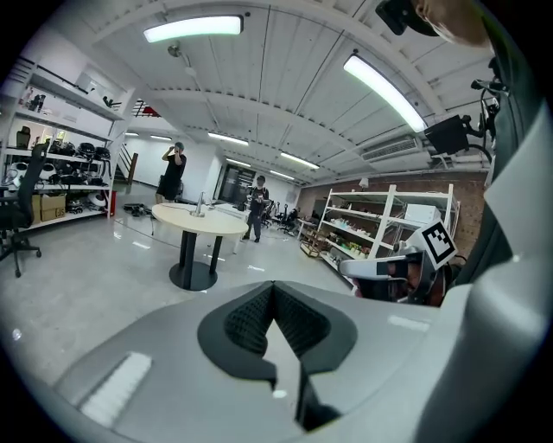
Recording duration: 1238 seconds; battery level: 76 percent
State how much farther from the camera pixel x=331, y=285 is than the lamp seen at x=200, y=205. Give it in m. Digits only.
0.89
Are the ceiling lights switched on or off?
The ceiling lights are switched on.
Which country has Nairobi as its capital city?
Nairobi is the capital city of Kenya.
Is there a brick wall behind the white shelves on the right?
Yes, there is.
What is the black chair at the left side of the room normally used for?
Sitting on
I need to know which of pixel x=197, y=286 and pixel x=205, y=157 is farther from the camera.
pixel x=205, y=157
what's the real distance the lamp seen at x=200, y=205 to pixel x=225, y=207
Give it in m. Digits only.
1.21
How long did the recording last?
The recording lasted 1238 seconds.
